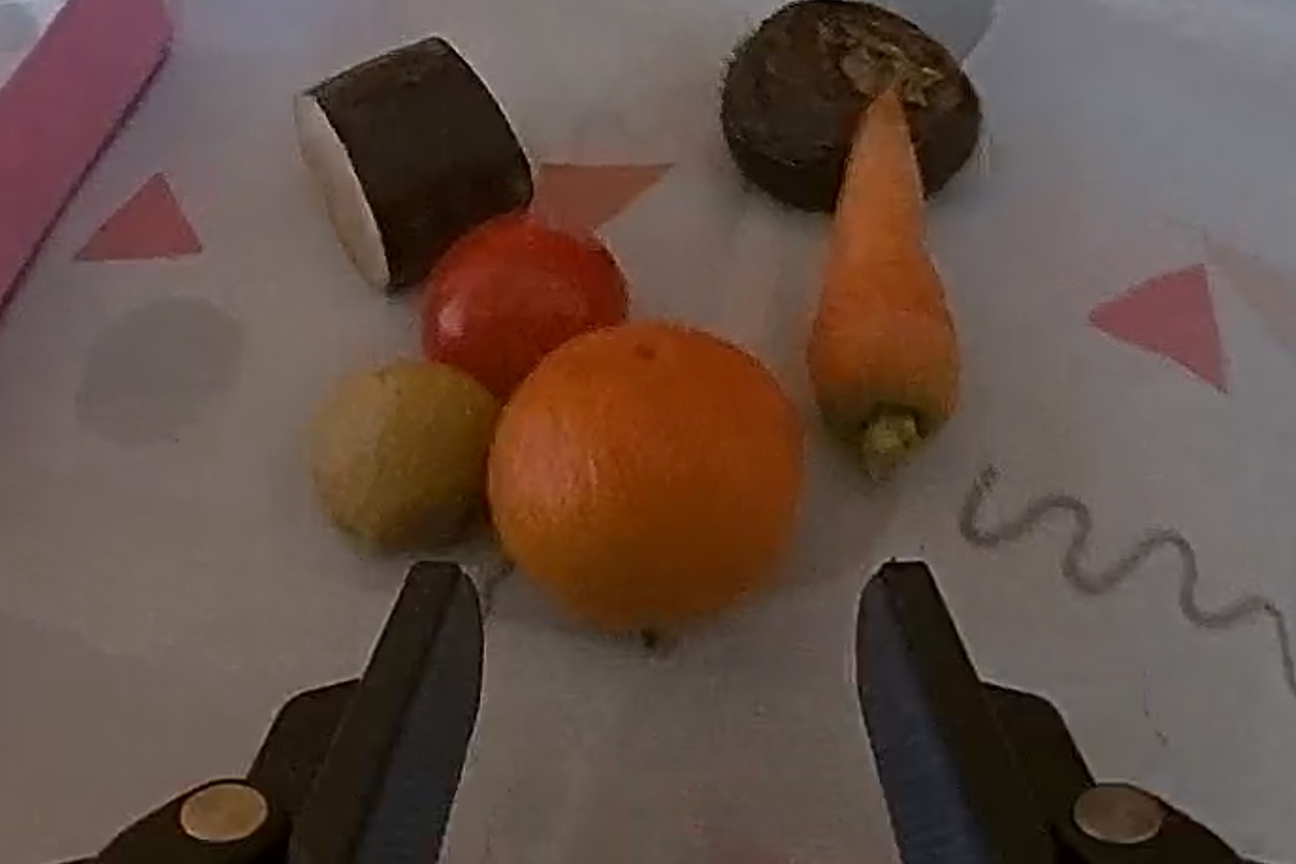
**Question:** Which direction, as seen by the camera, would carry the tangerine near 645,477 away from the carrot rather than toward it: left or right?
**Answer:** left

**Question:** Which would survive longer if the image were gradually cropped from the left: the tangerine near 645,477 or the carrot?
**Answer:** the carrot

